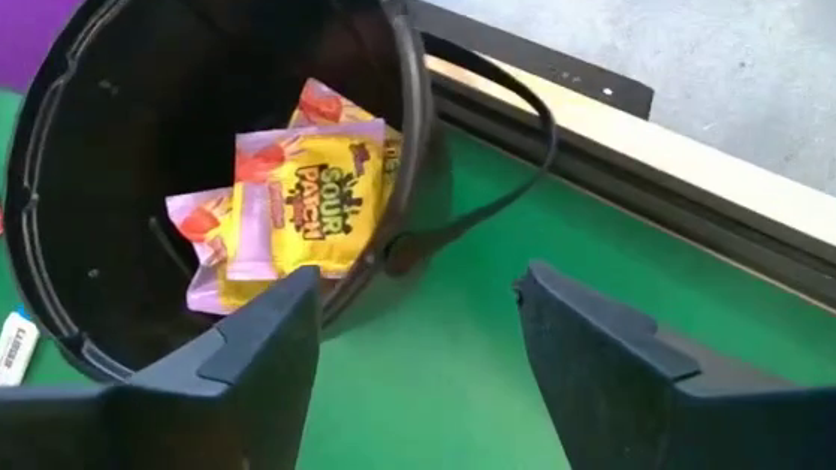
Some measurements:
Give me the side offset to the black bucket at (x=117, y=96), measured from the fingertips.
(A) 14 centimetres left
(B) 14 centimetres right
(A)
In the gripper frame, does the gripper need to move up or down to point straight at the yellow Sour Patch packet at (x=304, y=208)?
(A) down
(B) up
(A)
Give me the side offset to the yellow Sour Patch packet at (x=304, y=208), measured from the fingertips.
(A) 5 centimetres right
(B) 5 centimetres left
(B)
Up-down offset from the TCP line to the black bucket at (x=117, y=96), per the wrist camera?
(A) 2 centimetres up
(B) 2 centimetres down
(A)
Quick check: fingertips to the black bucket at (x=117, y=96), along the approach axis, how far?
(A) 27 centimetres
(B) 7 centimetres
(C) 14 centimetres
(C)
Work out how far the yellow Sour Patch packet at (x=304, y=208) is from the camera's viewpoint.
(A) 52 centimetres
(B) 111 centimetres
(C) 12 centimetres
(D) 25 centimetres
(D)
